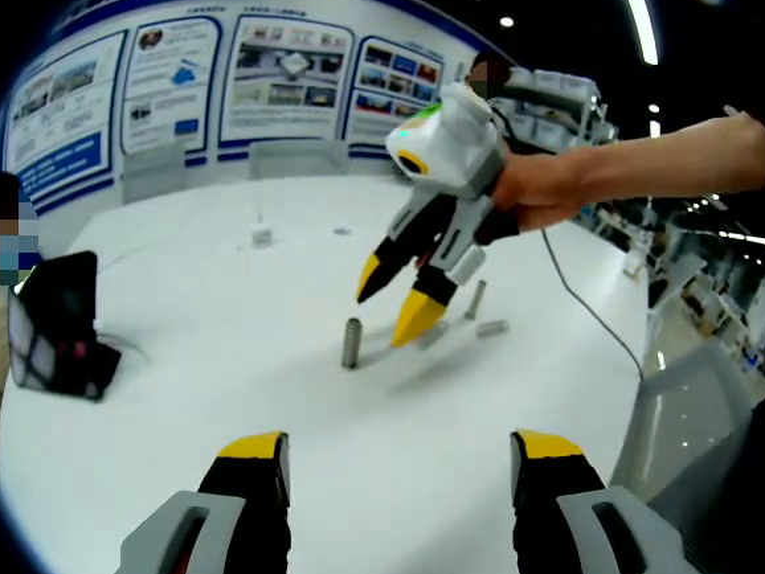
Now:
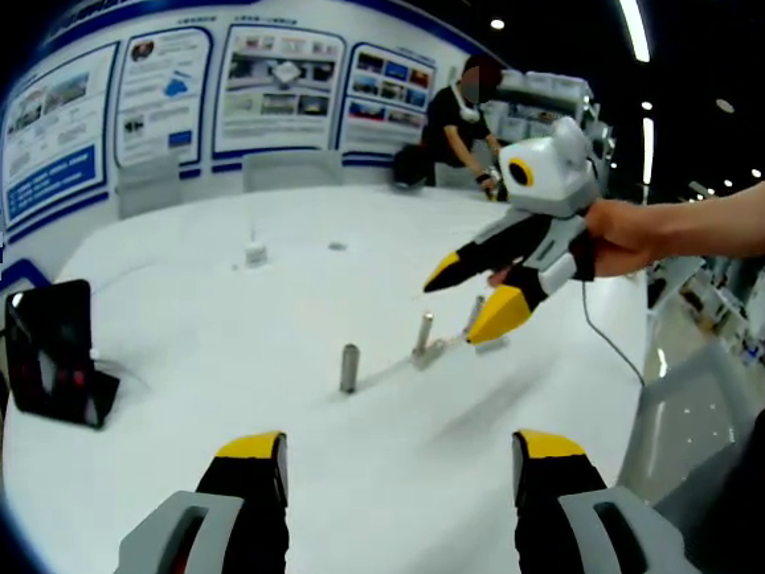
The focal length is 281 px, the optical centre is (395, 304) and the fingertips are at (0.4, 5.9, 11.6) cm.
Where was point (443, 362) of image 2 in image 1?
[444, 342]
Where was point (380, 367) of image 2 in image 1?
[381, 343]
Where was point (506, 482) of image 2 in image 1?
[504, 480]
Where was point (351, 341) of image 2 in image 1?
[354, 316]
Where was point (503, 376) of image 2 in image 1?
[504, 359]
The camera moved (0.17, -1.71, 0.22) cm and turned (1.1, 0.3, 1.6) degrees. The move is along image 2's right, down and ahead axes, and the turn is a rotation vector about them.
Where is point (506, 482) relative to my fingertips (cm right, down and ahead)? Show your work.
Match in image 1: (504, 480)
Lens distortion: too large to triangulate
Depth by eye: about 20.0 cm
Right of the camera: about 9.9 cm
Down from the camera: about 15.9 cm
From the fingertips = (right, down, depth) - fingertips = (9.9, 15.9, 20.0) - (0.4, 5.9, 11.6) = (9.5, 10.0, 8.4) cm
Between the fingers? no
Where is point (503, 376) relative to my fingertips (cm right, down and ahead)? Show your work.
Match in image 1: (504, 359)
Lens distortion: too large to triangulate
Depth by eye: about 31.7 cm
Right of the camera: about 13.2 cm
Down from the camera: about 8.8 cm
From the fingertips = (right, down, depth) - fingertips = (13.2, 8.8, 31.7) - (0.4, 5.9, 11.6) = (12.8, 2.9, 20.1) cm
Between the fingers? no
